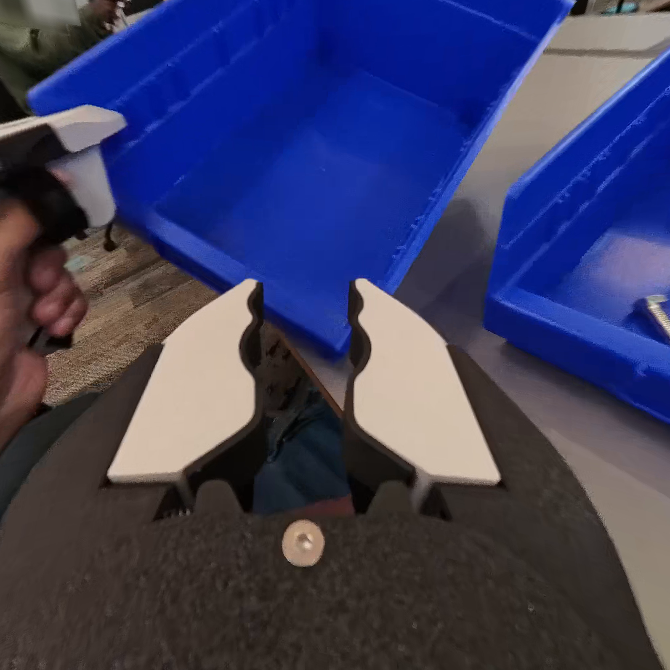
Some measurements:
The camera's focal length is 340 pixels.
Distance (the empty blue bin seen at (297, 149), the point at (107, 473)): 0.30 metres
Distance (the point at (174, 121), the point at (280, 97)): 0.12 metres
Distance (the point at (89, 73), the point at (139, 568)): 0.25 metres
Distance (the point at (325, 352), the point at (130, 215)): 0.14 metres
